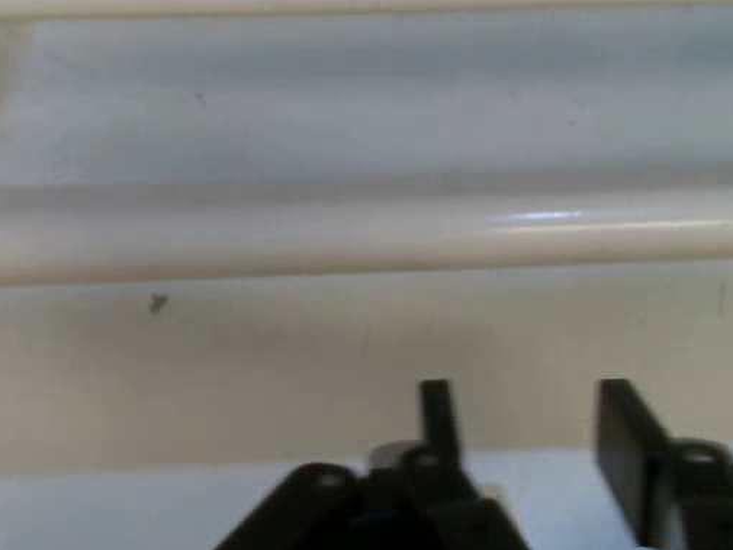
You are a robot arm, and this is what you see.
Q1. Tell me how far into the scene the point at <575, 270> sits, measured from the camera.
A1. 29.7 centimetres

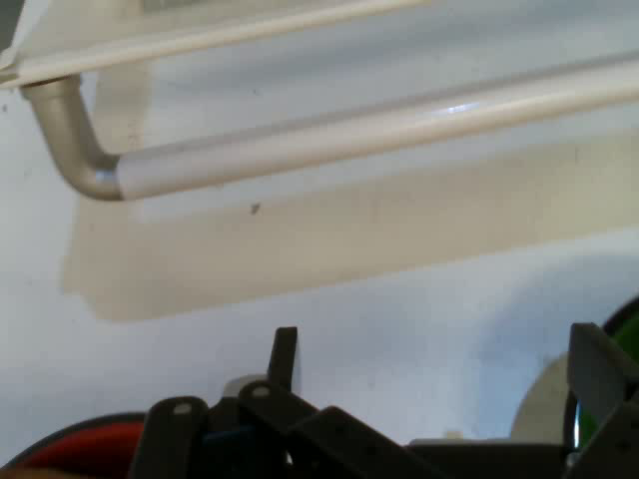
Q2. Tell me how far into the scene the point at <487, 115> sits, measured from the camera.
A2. 22.6 centimetres

